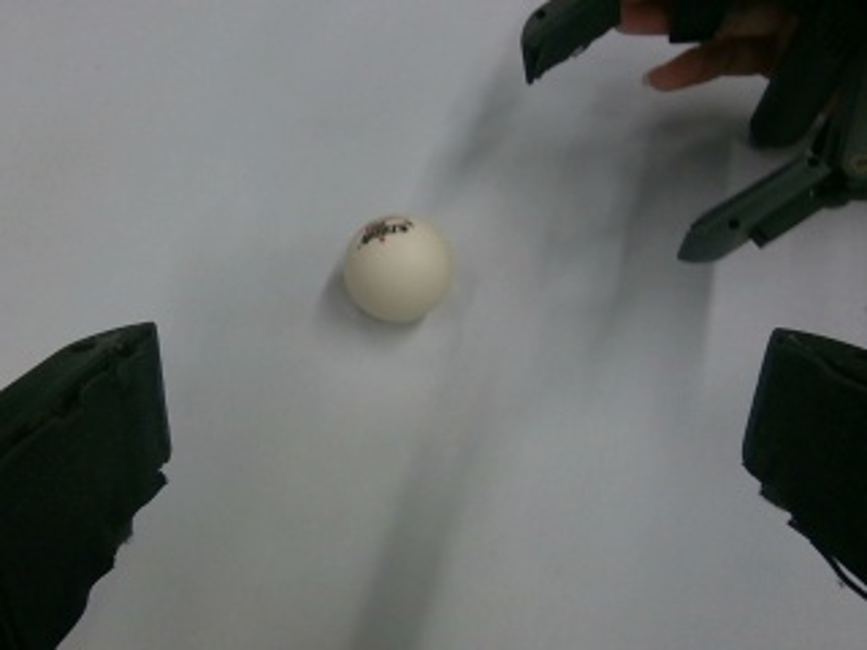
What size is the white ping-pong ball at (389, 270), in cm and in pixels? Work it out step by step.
Real size ≈ 3.9 cm
Endpoints: (342, 270), (451, 270)
Size in the image = 451 - 342 = 109 px
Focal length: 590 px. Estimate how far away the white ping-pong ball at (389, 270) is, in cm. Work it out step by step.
Depth = focal length * real size / size in the image = 590 * 3.9 / 109 = 21.1 cm
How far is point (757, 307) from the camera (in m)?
0.24
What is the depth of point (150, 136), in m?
0.27
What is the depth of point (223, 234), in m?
0.25
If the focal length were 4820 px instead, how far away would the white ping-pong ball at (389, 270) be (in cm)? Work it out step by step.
Depth = focal length * real size / size in the image = 4820 * 3.9 / 109 = 172.5 cm
